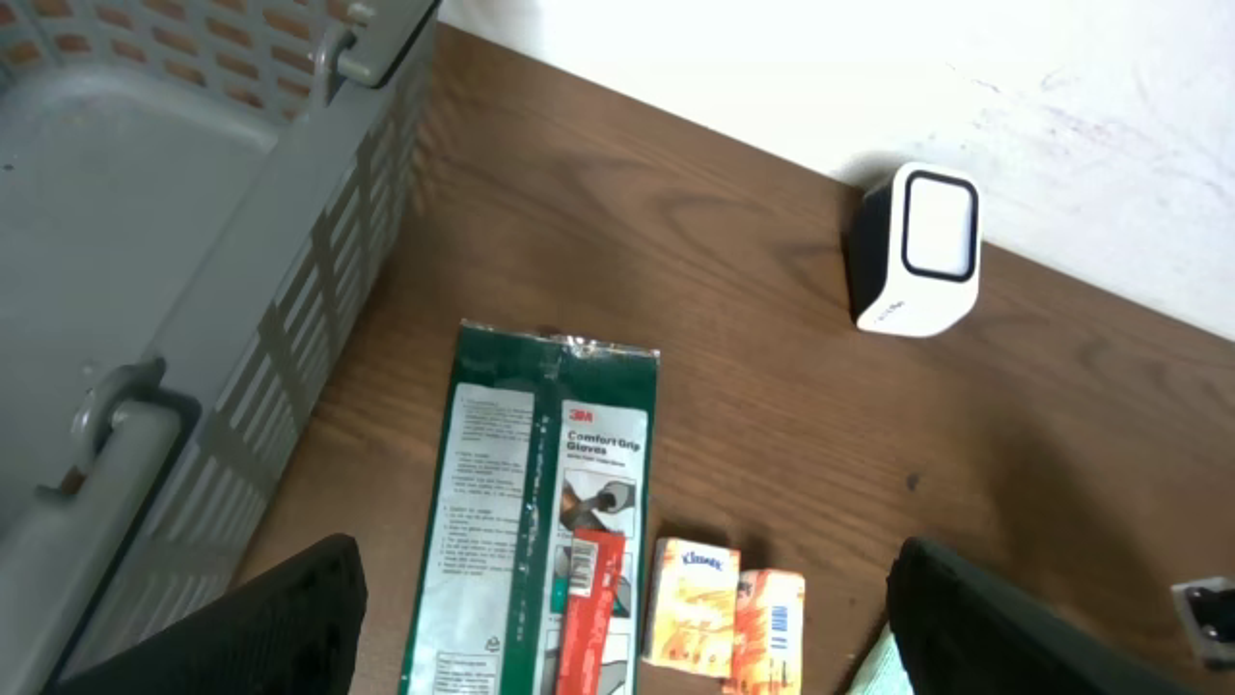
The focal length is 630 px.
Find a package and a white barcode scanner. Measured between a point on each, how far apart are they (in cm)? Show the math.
Package: at (550, 402), depth ≈ 42.2 cm
White barcode scanner: at (915, 232), depth ≈ 48.9 cm
Difference across the image ≈ 30.6 cm
Depth difference = 48.9 − 42.2 = 6.7 cm
Total distance = √(difference across the image² + depth difference²) = √(30.6² + 6.7²) = 31.3 cm
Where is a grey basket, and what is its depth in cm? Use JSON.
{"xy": [207, 116], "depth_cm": 40.9}
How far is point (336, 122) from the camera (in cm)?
21.3
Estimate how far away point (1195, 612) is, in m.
0.318
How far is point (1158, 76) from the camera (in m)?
0.437
